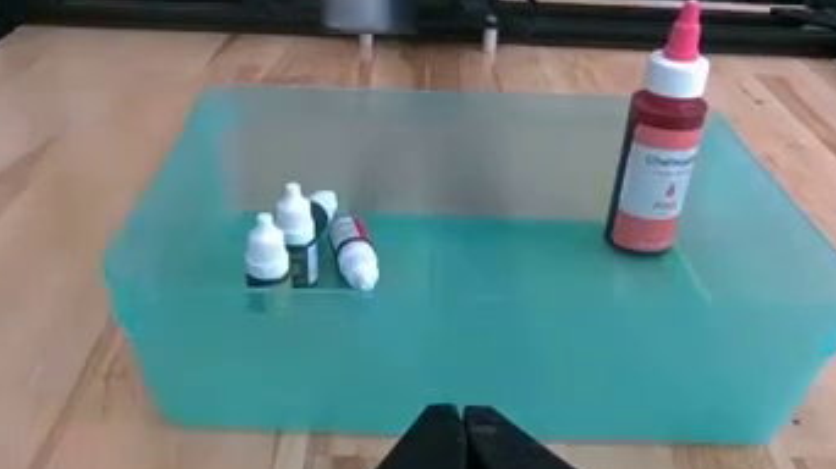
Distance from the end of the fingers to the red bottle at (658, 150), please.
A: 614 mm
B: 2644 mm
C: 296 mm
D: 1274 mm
C
